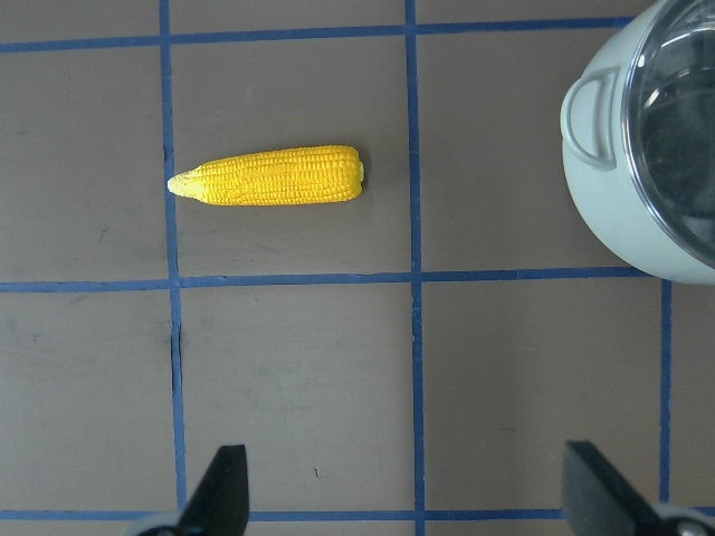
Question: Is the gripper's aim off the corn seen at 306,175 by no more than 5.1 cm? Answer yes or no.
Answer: no

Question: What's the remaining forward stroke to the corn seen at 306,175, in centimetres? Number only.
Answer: 31.3

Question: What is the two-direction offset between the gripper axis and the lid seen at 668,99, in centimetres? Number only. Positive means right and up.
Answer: [25.4, 17.3]

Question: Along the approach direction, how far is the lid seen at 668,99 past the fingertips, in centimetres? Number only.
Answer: 30.3

